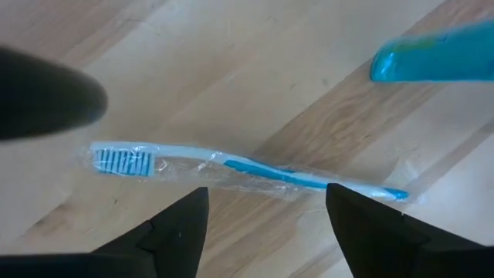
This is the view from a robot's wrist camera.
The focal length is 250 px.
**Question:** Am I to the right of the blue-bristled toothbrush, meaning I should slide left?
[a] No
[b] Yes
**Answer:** b

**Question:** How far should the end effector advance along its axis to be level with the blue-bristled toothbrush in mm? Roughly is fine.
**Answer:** 18 millimetres

